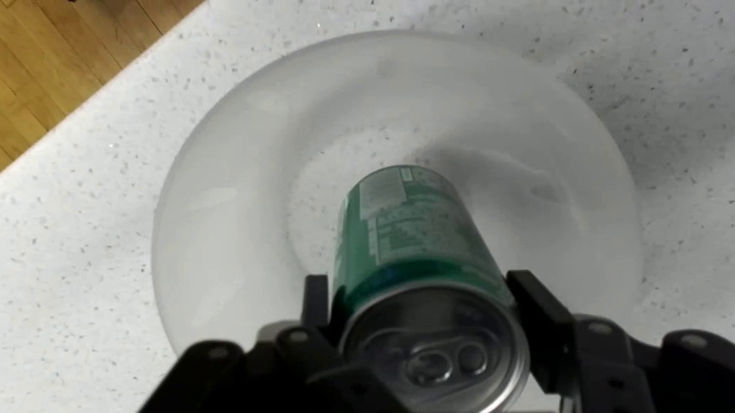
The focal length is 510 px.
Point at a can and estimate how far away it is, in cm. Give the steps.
Location: (423, 302)
Edge pixels: (339, 320), (500, 271)
Apparent span = sqrt((500 - 339)**2 + (320 - 271)**2) = 168 px
Actual span ~ 4.8 cm
Distance from the camera = focal length * actual span / apparent span = 510 * 4.8 / 168 = 14.6 cm
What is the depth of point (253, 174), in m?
0.274
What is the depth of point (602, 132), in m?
0.266
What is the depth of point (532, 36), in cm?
25.1
